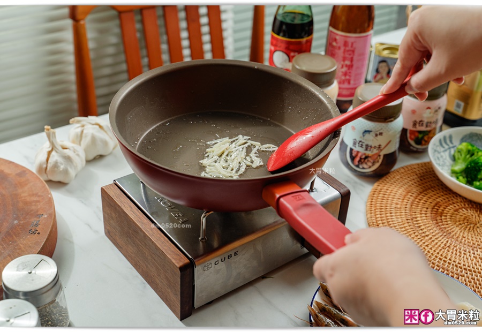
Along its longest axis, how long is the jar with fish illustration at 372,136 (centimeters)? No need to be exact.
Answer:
12
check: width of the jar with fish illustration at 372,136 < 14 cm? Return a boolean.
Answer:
True
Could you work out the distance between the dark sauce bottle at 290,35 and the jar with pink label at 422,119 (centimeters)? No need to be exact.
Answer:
24
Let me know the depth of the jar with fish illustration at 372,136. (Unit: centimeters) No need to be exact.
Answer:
102
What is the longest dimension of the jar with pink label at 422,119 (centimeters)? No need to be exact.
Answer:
11
